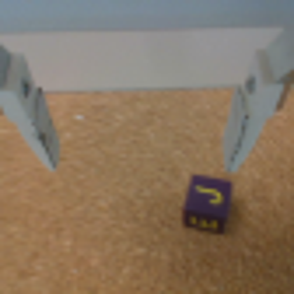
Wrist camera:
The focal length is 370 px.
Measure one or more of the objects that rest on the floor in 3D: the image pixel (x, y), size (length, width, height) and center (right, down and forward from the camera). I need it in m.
purple cube: [208, 204]; [0.037, 0.036, 0.034]; [0.051, 0.050, 0.312] m

